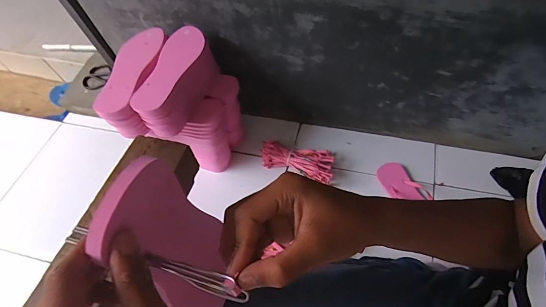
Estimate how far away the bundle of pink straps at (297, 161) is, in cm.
85.8
